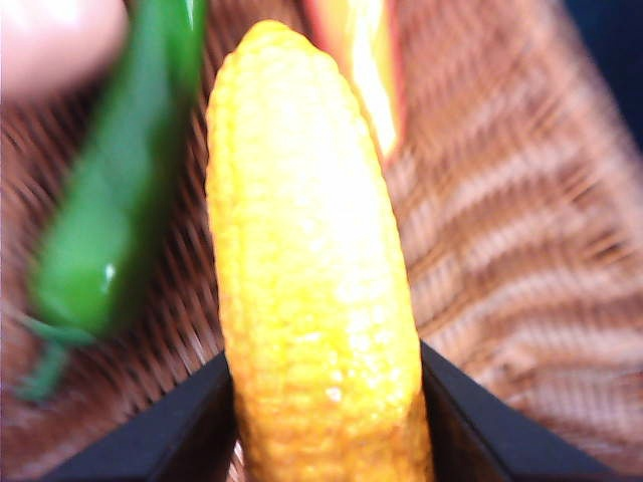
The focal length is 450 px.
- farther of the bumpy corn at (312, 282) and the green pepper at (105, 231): green pepper
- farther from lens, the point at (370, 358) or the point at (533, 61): point at (533, 61)
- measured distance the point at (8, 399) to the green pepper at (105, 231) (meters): 0.051
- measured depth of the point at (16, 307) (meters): 0.133
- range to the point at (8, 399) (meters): 0.120
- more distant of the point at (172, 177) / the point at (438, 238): point at (438, 238)
